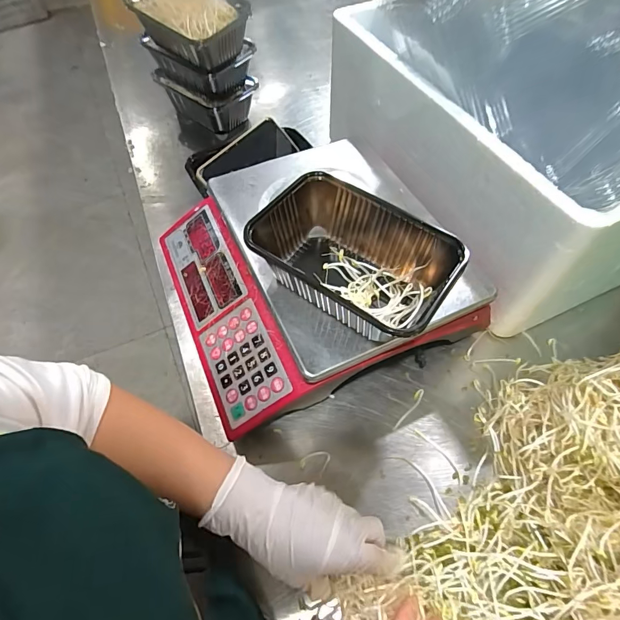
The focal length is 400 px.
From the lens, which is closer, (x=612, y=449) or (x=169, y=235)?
(x=612, y=449)

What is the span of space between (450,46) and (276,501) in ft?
1.83

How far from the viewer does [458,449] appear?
42.3cm

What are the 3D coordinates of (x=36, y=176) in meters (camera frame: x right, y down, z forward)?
(-1.422, -0.694, 2.064)

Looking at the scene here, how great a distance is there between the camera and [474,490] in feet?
1.30

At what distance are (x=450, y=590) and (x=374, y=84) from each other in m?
0.58

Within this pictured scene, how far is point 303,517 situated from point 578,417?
28.7cm

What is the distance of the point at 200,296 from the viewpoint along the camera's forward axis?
0.48 m

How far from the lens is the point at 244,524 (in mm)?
301

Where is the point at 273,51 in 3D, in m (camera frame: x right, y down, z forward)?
(-0.086, -0.611, 0.937)

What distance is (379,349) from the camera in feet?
1.23

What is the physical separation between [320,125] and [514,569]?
731mm

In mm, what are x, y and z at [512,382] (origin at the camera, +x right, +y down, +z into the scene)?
(232, 83, 455)

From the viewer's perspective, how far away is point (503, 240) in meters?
0.41

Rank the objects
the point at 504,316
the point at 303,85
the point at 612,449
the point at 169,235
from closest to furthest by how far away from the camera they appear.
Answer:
the point at 612,449 < the point at 504,316 < the point at 169,235 < the point at 303,85

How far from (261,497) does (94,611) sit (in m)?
0.15

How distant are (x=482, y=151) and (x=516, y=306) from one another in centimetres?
17.1

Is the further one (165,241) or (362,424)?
(165,241)

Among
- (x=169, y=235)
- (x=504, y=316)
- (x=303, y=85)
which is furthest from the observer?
(x=303, y=85)

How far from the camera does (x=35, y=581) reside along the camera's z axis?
6.41 inches

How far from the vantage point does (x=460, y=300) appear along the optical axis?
1.290ft

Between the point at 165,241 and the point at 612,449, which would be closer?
the point at 612,449

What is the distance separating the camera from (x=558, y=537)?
35.8 centimetres
